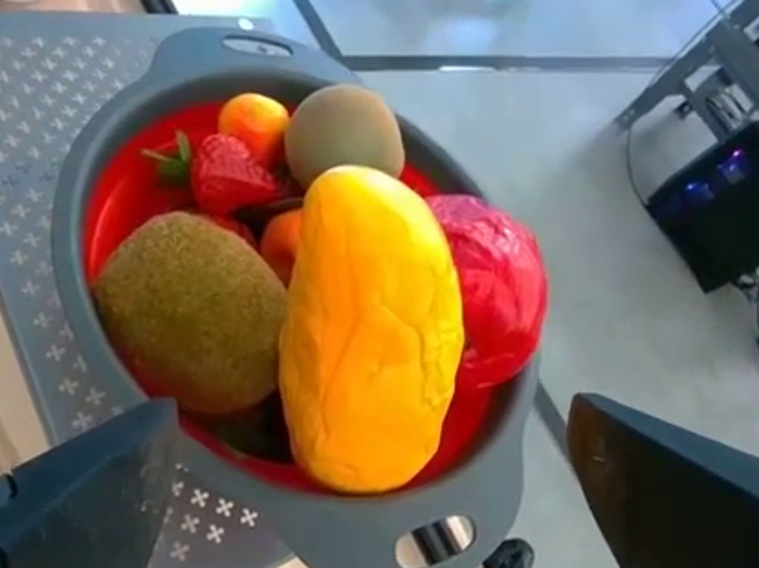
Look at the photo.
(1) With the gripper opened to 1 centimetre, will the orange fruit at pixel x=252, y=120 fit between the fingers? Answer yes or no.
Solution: no
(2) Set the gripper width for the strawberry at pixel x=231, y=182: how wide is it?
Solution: 2.7 centimetres
